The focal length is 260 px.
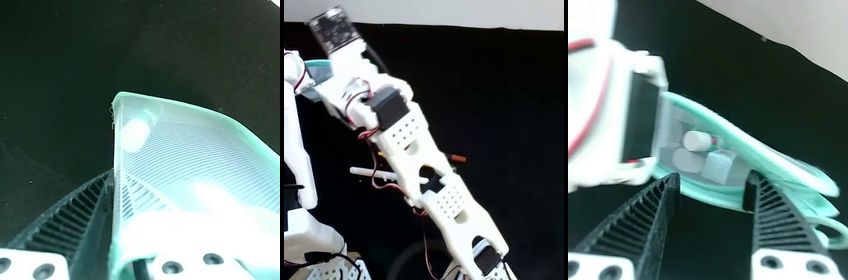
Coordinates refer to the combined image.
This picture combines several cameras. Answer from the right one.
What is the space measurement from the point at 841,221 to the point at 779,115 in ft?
0.47

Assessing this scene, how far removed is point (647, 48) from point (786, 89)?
0.22 meters

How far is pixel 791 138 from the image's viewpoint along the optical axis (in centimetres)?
33.7

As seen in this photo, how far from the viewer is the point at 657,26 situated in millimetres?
439

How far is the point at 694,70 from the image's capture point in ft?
1.29

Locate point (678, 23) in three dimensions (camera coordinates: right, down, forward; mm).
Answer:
(-50, -195, 442)

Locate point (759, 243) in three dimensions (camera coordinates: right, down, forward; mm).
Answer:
(17, 34, 86)

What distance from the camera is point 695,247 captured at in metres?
0.28

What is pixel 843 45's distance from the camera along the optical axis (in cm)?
36.3

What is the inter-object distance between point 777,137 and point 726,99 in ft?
0.29

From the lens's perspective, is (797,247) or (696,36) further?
(696,36)

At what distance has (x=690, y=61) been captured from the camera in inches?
15.86

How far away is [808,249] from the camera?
0.09m

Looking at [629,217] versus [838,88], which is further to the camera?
[838,88]

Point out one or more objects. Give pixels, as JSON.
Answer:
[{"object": "grey block", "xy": [720, 166]}]

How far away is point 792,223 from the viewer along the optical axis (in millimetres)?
97

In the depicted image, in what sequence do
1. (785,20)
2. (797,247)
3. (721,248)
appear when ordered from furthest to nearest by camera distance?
1. (785,20)
2. (721,248)
3. (797,247)
